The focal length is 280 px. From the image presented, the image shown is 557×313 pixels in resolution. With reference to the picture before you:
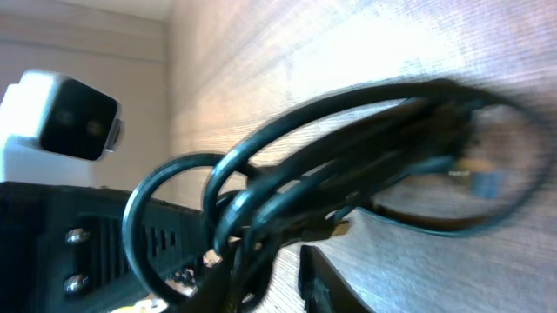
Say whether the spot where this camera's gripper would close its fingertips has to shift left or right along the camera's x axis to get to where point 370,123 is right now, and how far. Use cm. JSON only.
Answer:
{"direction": "right", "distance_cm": 3.8}

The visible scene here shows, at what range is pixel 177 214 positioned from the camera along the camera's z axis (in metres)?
0.130

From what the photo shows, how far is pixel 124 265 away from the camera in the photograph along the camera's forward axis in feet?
0.419

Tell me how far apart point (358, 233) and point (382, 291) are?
0.129ft

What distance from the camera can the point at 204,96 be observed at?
19.33 inches

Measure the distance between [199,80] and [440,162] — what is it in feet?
1.501

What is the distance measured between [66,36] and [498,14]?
856mm

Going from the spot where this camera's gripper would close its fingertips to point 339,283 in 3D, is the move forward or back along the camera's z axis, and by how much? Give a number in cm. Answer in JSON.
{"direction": "back", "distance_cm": 2.8}

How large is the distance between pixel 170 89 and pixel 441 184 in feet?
2.372

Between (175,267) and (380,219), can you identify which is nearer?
(175,267)

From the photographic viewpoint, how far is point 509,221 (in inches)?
4.81

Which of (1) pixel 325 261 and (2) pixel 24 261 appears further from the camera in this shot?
(2) pixel 24 261

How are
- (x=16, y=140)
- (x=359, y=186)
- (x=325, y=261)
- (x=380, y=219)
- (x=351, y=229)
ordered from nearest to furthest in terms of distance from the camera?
(x=325, y=261)
(x=359, y=186)
(x=16, y=140)
(x=380, y=219)
(x=351, y=229)

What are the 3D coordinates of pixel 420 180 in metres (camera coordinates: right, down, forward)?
(0.081, 0.014, 0.157)

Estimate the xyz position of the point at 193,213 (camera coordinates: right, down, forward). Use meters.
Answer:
(-0.038, 0.027, 0.132)

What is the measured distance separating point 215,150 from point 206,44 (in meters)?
0.179

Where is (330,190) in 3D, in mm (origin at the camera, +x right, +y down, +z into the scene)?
(21, 13, 107)

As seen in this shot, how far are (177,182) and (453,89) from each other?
26.68 inches

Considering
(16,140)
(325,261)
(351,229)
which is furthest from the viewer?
(351,229)

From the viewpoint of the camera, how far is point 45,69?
66.4 centimetres

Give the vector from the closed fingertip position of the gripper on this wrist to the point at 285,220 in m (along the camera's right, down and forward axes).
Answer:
(0.004, -0.012, 0.006)

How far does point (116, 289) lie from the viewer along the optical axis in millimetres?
124

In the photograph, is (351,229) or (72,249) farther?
(351,229)

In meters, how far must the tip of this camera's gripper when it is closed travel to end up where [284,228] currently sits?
0.013

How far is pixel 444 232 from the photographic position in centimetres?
14.6

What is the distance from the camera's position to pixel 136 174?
76.5 cm

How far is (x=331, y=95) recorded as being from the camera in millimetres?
217
